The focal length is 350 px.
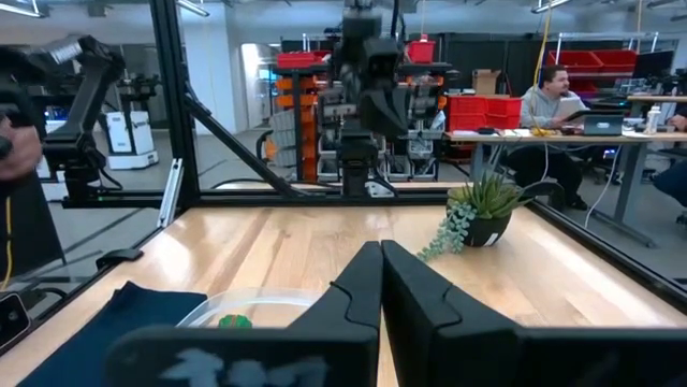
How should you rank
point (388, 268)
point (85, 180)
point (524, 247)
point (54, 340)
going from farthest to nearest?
point (85, 180) > point (524, 247) > point (54, 340) > point (388, 268)

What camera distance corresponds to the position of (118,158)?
11.147ft

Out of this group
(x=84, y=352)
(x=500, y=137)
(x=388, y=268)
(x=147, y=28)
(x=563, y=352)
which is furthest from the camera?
(x=147, y=28)

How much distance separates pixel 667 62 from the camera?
3.11 metres

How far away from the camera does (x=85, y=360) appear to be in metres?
0.30

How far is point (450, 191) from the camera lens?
573 mm

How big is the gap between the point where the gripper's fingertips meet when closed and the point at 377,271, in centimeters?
2.8

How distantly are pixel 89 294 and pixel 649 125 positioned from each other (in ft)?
9.57

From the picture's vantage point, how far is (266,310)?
383 mm

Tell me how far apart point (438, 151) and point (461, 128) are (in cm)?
26.1

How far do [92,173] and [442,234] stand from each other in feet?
2.15

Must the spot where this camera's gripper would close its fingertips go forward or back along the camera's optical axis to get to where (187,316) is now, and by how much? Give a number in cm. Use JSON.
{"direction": "forward", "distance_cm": 21.6}

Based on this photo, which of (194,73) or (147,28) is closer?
(147,28)

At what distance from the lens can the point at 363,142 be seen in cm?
70.1

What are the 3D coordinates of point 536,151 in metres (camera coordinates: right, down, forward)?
(1.449, -0.324, 2.611)

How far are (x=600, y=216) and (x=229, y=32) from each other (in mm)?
4230

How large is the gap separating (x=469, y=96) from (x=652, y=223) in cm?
177.5

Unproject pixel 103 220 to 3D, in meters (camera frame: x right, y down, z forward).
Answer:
(-1.760, 0.197, 2.516)

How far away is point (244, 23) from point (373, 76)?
4.26 meters

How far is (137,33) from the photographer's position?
148.34 inches

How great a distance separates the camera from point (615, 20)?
3862 millimetres

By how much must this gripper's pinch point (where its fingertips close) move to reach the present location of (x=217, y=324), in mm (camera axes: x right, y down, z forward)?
(-138, 112, 239)

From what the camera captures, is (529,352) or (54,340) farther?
(54,340)

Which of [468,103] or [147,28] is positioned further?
[147,28]

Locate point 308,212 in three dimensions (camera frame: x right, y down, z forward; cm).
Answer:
(-7.0, 3.6, 68.2)

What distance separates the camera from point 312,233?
58.1 centimetres

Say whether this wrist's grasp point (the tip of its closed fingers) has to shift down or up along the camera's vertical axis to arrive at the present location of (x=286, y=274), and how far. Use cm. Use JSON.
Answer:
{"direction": "down", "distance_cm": 8.7}
